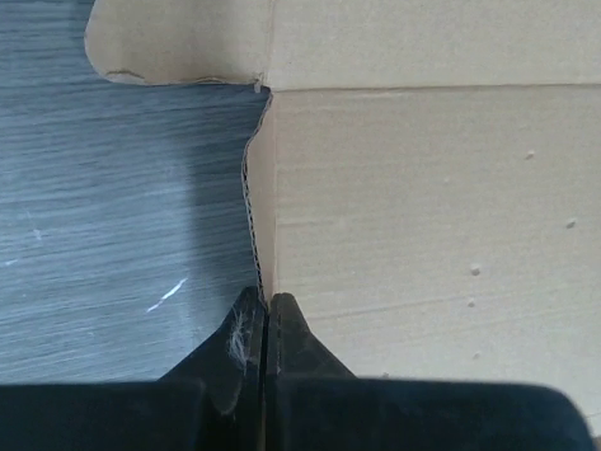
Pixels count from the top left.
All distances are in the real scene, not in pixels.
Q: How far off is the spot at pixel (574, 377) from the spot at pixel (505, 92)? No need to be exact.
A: Around 18 centimetres
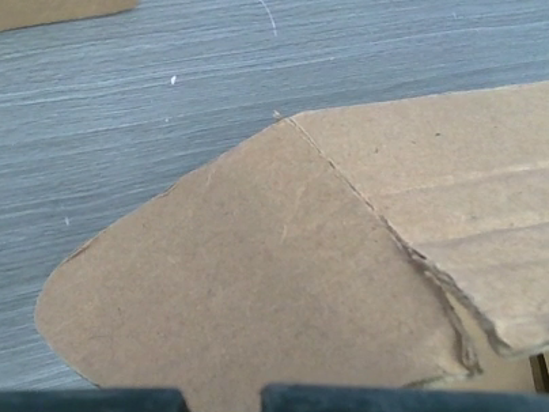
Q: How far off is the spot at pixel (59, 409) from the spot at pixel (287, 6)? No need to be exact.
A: Around 38 centimetres
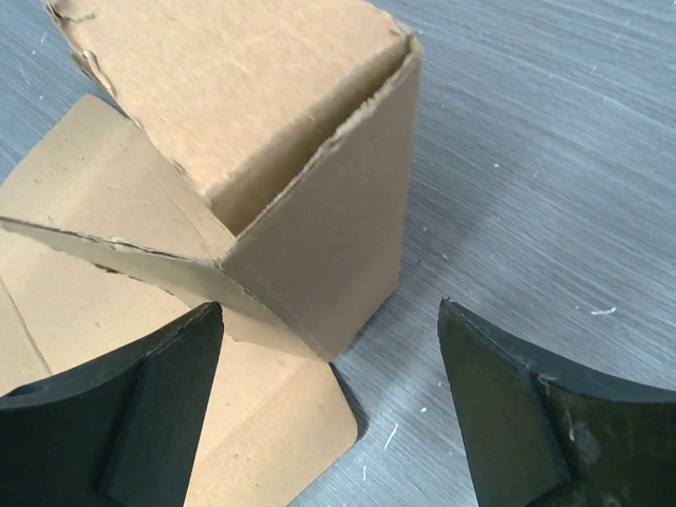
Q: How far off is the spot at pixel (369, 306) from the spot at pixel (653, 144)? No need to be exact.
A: Around 18 centimetres
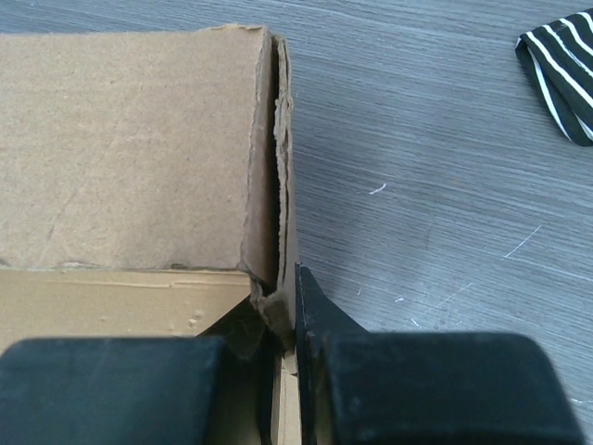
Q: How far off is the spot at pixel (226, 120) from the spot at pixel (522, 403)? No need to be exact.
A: Around 6 centimetres
